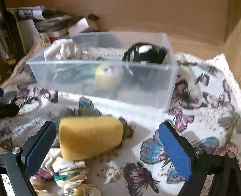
Pick the farther one: the surface at column 180, row 132 or the floral scrunchie @ column 68, row 186. Use a full sentence. Answer: From the camera's viewpoint, the farther of the surface at column 180, row 132 and the floral scrunchie @ column 68, row 186 is the surface at column 180, row 132.
The white cloth @ column 65, row 49 — depth in inches? Use a full sentence. Answer: The picture puts the white cloth @ column 65, row 49 at a depth of 8.6 inches.
distance the surface at column 138, row 186 and the yellow face ball @ column 107, row 75
I need it in inches. Use a full sentence. Answer: The distance from the surface at column 138, row 186 to the yellow face ball @ column 107, row 75 is 5.6 inches.
